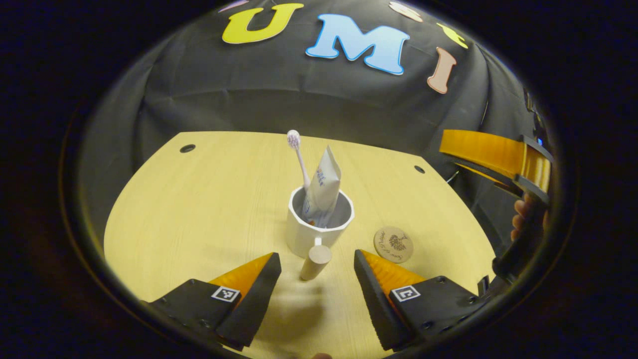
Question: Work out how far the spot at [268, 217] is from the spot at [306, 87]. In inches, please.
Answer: The distance is about 20.8 inches.

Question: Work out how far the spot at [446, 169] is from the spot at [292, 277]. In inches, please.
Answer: The distance is about 30.7 inches.

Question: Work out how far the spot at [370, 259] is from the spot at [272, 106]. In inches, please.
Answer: The distance is about 25.1 inches.

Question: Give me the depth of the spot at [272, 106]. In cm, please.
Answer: Close to 53.9 centimetres.

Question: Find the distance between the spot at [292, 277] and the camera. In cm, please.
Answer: 20.4 centimetres, roughly.

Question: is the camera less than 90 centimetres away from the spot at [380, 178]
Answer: Yes

